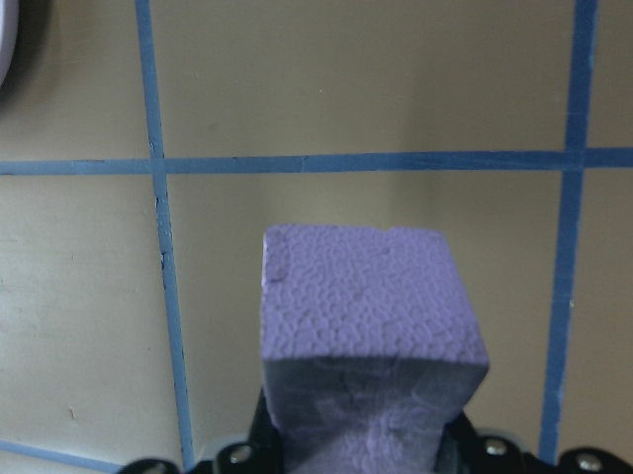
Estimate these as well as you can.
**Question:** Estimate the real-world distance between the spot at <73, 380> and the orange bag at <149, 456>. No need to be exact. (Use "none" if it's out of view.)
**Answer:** none

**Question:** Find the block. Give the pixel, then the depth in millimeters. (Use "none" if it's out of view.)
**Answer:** <366, 307>, 122 mm

